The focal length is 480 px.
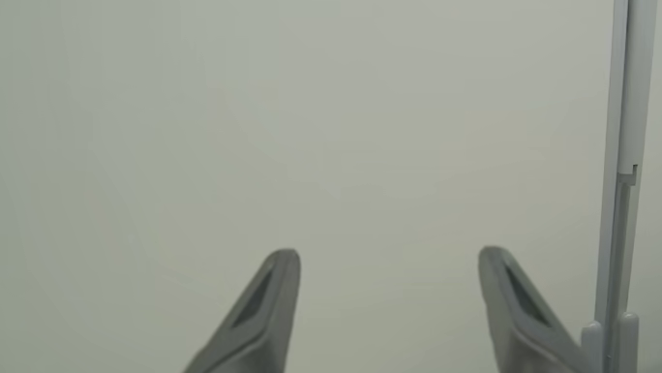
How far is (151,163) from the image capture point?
1.859ft

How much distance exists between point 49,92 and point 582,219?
0.71 metres

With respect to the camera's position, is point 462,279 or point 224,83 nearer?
point 224,83

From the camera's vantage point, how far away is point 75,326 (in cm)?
57.7

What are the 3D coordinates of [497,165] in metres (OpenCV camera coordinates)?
(0.236, -0.031, 0.648)

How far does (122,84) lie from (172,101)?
5.1cm

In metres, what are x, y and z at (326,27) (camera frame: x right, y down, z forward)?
(-0.003, -0.186, 0.580)

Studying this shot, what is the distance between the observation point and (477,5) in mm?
609

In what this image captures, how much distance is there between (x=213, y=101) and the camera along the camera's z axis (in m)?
0.57

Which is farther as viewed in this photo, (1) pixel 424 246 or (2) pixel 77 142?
(1) pixel 424 246

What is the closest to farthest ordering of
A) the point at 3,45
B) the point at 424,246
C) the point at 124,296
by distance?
1. the point at 3,45
2. the point at 124,296
3. the point at 424,246

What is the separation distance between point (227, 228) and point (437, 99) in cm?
31.2

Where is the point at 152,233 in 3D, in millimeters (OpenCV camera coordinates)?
(-204, 56, 578)

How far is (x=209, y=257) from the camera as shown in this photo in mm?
594

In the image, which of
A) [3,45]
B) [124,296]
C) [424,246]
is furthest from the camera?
[424,246]

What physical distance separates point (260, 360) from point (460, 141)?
588mm

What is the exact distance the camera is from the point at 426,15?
0.60 m

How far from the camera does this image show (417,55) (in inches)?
23.80

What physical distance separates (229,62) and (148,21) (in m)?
0.09

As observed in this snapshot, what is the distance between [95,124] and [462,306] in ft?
1.71

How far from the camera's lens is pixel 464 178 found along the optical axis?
25.25 inches

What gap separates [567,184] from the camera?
67.5 cm

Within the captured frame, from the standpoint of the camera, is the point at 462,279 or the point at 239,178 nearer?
the point at 239,178
